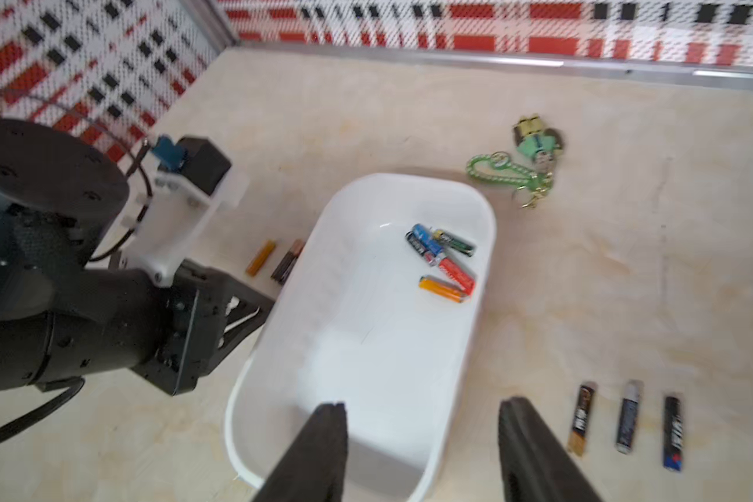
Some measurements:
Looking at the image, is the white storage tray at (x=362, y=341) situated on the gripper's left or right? Left.
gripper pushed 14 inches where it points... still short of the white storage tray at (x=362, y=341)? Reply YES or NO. NO.
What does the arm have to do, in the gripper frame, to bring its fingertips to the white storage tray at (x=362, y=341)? Left: 2.1 inches; down: 6.8 inches; forward: 8.1 inches.
